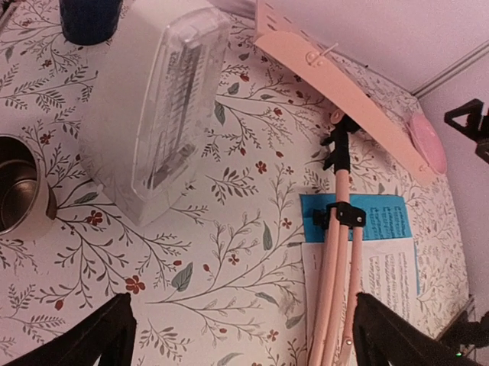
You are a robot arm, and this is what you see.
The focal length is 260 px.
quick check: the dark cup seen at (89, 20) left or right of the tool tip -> Left, that's it.
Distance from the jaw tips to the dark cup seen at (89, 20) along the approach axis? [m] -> 0.24 m forward.
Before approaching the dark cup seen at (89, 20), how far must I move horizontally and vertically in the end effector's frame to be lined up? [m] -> The gripper should go 0.19 m left and 0.16 m up.
